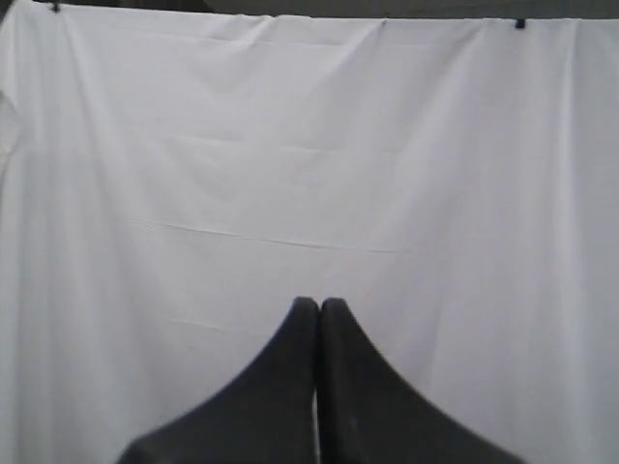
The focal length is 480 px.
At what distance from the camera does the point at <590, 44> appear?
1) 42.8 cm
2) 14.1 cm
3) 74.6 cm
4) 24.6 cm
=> 3) 74.6 cm
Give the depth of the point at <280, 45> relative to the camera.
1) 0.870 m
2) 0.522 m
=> 1) 0.870 m
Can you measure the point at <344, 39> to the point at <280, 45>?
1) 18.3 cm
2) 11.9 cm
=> 2) 11.9 cm
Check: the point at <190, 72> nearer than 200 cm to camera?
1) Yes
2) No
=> 1) Yes
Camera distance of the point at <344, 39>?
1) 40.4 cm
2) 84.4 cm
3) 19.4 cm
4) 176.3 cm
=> 2) 84.4 cm
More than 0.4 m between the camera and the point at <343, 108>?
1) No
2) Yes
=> 2) Yes
